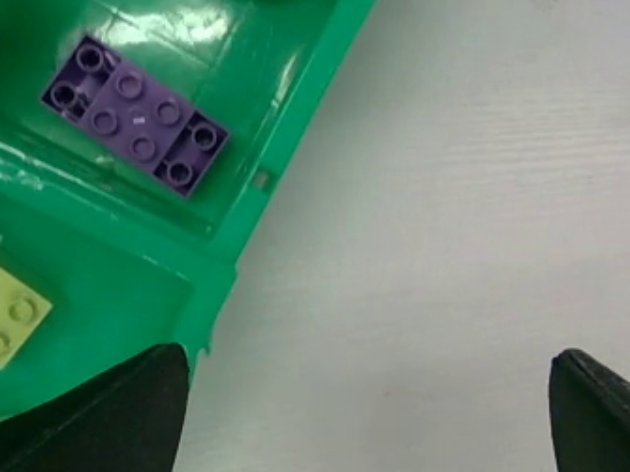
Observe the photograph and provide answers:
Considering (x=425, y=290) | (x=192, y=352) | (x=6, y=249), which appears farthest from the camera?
(x=425, y=290)

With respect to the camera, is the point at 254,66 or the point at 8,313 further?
the point at 254,66

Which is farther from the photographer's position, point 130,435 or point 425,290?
point 425,290

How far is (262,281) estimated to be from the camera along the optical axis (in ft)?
1.020

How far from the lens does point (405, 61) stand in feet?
1.021

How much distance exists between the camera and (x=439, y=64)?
313 millimetres

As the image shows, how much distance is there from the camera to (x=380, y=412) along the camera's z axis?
0.321 meters

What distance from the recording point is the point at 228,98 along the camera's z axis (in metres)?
0.300

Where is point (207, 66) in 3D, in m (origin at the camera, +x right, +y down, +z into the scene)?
(-0.041, -0.066, 0.298)

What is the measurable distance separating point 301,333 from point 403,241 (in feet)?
0.193

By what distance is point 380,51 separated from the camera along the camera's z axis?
1.016ft

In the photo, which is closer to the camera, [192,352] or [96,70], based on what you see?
[192,352]

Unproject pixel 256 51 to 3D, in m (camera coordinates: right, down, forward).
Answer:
(-0.022, -0.073, 0.300)

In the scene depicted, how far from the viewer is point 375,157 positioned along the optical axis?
0.313 metres

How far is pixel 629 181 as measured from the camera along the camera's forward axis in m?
0.326

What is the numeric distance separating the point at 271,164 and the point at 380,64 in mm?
103

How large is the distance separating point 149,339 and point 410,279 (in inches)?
4.39

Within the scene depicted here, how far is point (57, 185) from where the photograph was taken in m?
0.218

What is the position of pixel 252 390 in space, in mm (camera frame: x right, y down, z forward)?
(-26, 66, 313)

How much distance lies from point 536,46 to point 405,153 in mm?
75

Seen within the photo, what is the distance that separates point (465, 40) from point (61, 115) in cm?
16.4

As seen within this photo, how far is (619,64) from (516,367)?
144mm

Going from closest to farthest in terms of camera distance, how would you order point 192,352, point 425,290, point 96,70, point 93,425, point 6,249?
point 93,425 → point 192,352 → point 96,70 → point 6,249 → point 425,290
